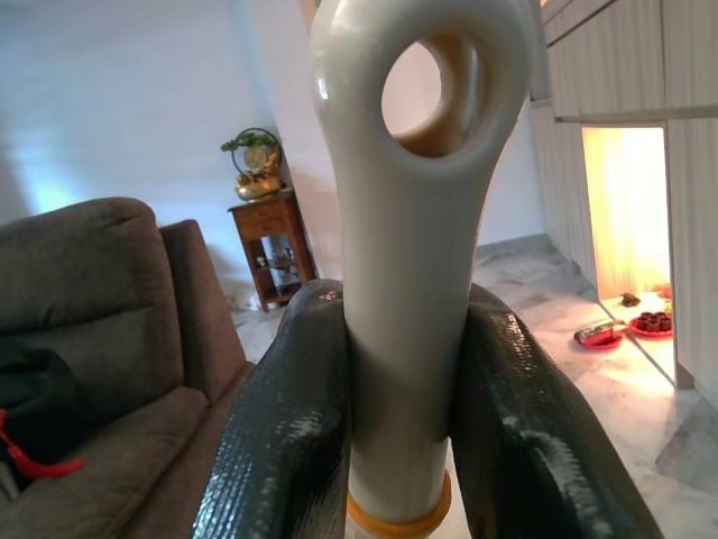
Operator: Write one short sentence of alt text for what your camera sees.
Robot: A gripper holds up a pale handle in a living room with a sofa and a small wooden cabinet.
Operator: am i right that the spot at pixel (507,356) is further from camera than the spot at pixel (164,328)
Write 1 for yes and 0 for no.
Robot: 0
Operator: Could you work out the distance between the spot at pixel (139,396) and the broom handle at (410,226), in cm? A rough figure will do.
Robot: 91
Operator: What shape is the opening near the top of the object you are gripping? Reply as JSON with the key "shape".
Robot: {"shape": "oval"}
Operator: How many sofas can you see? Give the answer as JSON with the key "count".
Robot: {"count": 1}
Operator: Let me check the distance from the spot at pixel (507,356) to the spot at pixel (109,440). (in cm) A rough figure will do.
Robot: 90
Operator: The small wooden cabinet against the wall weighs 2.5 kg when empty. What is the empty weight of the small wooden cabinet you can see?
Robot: 2.5 kg
Operator: What's the camera's distance to the broom handle at (410,226), in cm? A rough figure will do.
Robot: 6
